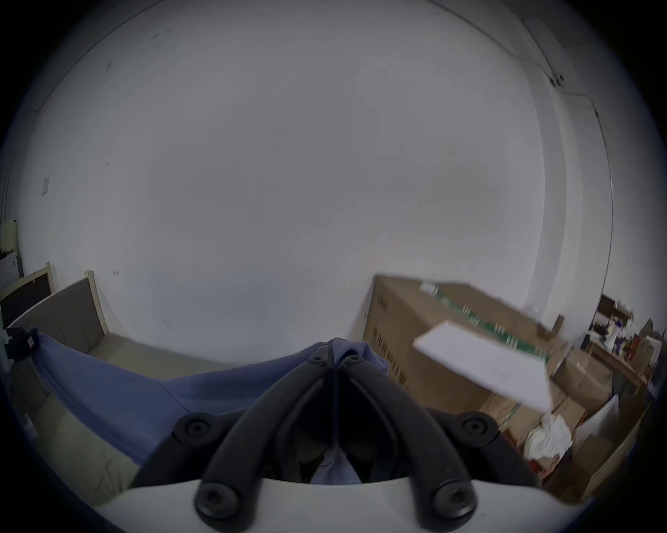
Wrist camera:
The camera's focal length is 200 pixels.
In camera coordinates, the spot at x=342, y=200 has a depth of 69 centimeters.
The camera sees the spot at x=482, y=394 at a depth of 23 centimeters.
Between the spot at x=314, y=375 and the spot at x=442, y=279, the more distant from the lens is the spot at x=442, y=279.
